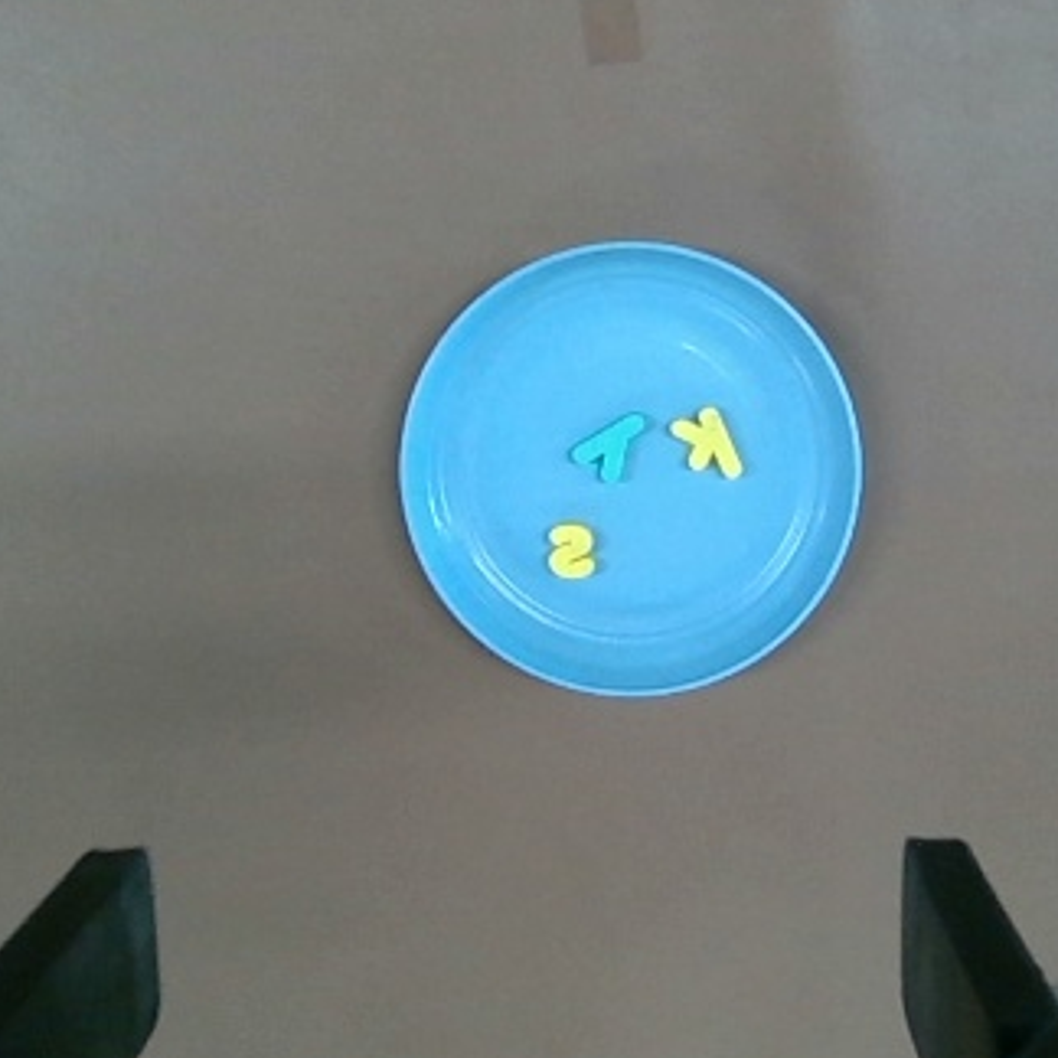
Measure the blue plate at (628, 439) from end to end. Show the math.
Real size ≈ 19.7 cm
Edges: (403, 468), (860, 468)
Size in pixels = 860 - 403 = 457 px
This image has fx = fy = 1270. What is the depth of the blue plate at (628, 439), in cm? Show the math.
Distance from the camera = focal length * real size / size in pixels = 1270 * 19.7 / 457 = 54.7 cm
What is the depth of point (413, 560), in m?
0.573
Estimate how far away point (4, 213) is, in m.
0.557
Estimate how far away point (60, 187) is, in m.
0.555
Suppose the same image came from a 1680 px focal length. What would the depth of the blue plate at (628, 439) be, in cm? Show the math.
Distance from the camera = focal length * real size / size in pixels = 1680 * 19.7 / 457 = 72.4 cm
